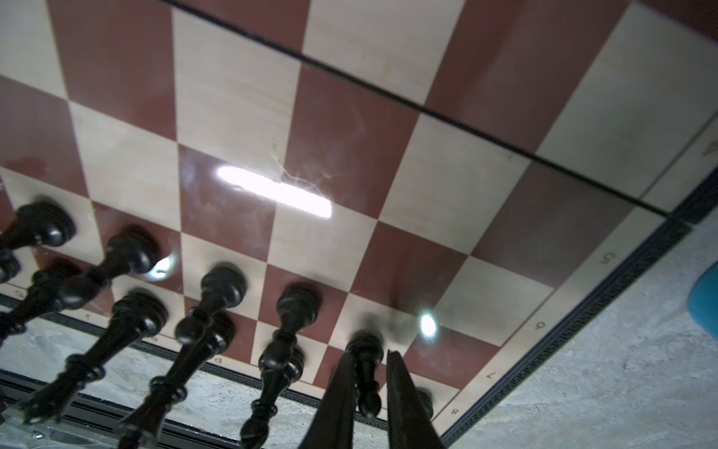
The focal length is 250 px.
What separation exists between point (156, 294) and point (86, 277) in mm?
32

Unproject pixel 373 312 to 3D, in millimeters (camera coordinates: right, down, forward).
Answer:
(2, 33, 96)

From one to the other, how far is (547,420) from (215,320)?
0.598 feet

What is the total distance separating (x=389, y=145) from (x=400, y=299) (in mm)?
52

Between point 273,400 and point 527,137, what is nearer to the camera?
point 527,137

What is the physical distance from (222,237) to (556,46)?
4.14 inches

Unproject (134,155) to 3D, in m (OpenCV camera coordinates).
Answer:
(-0.071, -0.019, 0.076)

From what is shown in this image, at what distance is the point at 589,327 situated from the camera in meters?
0.11

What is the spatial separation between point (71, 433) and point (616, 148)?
0.40m

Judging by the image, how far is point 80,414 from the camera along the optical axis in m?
0.20

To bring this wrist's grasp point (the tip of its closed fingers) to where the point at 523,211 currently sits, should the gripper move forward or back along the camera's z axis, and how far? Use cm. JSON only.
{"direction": "back", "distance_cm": 2.2}

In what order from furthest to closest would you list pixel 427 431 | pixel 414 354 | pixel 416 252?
1. pixel 414 354
2. pixel 416 252
3. pixel 427 431

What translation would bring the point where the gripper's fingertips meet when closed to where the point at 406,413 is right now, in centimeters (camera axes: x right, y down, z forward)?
(1.1, -0.4, -2.9)

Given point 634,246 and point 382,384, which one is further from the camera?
point 382,384

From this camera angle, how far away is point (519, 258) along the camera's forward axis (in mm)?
79

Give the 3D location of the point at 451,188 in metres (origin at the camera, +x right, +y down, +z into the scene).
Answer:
(0.023, -0.008, 0.071)

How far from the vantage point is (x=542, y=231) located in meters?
0.07

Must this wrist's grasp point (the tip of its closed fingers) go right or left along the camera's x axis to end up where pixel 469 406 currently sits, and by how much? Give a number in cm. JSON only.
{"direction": "right", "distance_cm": 4.8}

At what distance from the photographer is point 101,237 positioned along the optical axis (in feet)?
0.31

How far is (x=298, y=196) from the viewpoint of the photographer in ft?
0.25

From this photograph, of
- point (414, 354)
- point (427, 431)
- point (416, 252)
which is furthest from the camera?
point (414, 354)

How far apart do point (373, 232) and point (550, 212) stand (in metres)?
0.05

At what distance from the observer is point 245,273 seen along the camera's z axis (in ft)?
0.31

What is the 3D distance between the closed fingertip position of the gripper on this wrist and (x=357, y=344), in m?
0.008

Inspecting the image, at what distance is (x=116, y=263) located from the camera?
0.272 feet

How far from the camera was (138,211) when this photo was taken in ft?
0.28
